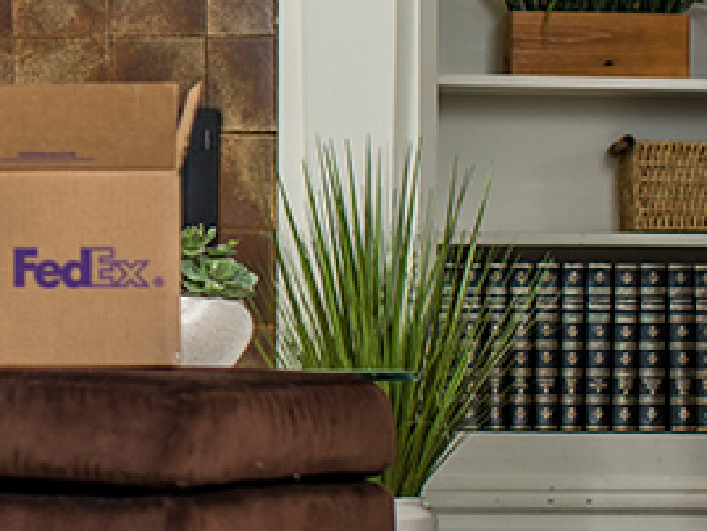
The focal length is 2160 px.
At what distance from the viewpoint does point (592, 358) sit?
388cm

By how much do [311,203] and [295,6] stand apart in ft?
1.34

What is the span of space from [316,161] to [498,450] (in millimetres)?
615

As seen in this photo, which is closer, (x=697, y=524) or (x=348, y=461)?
(x=348, y=461)

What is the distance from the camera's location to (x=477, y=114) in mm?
4043

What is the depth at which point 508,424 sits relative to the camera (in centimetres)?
387

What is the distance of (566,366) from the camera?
3867 millimetres

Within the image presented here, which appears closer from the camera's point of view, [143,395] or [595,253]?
[143,395]

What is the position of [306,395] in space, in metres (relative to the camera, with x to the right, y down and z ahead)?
(-0.03, 0.09, 1.59)

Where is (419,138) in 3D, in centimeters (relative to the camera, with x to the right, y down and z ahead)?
(10, -21, 367)

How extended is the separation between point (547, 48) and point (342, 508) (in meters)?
2.32

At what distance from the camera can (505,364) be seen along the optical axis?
12.6 ft

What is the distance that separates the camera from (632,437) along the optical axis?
3.89m

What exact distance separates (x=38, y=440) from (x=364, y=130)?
222cm

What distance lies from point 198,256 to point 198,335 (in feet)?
0.98

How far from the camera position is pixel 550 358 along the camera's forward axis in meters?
3.87

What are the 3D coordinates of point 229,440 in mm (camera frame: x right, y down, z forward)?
(-84, 119, 1494)

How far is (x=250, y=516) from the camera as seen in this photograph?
152 cm

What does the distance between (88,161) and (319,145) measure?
1.99m

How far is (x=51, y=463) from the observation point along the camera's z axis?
146 cm
